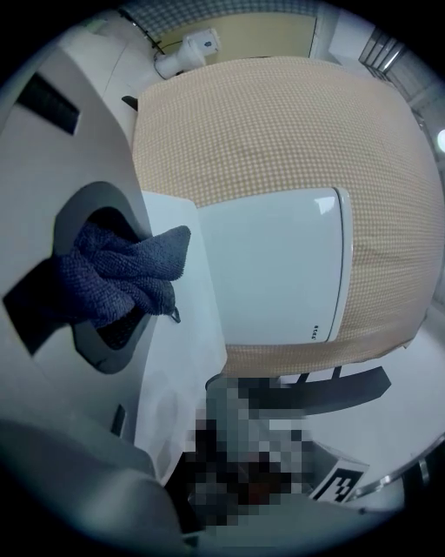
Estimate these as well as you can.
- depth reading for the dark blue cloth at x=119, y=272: 6.4 centimeters
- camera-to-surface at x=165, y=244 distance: 8.2 centimeters
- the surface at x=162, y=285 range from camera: 7.8 centimeters
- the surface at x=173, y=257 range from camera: 8.4 centimeters
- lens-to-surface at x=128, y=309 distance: 6.9 centimeters
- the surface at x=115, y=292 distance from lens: 6.3 centimeters
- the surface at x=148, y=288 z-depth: 7.3 centimeters
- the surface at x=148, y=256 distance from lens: 7.1 centimeters
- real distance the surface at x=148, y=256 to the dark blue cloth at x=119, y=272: 2.0 centimeters
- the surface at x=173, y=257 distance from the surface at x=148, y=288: 2.6 centimeters
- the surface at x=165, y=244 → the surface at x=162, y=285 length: 2.8 centimeters
